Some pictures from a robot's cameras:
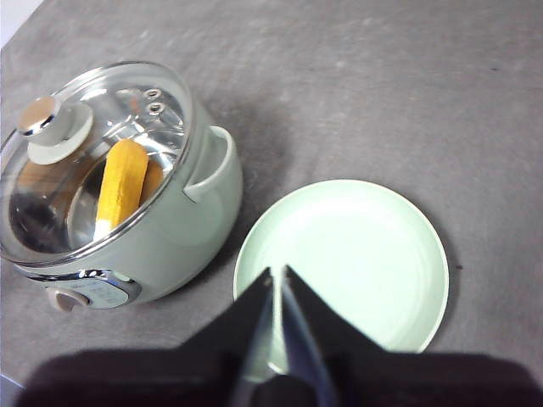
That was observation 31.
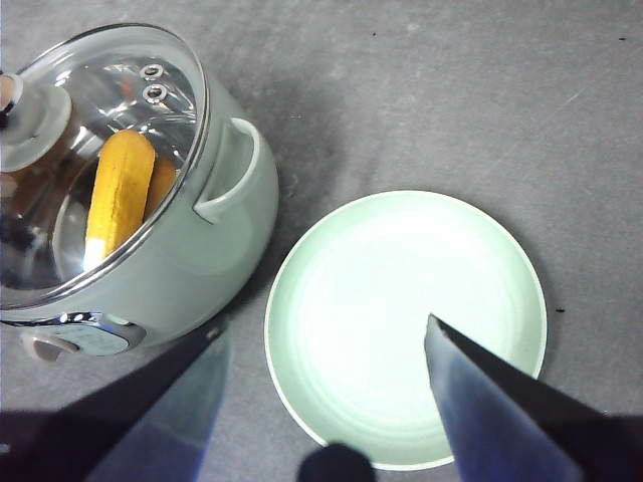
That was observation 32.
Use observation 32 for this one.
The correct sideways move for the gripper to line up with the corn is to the left.
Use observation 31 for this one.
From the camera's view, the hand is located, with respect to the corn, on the right.
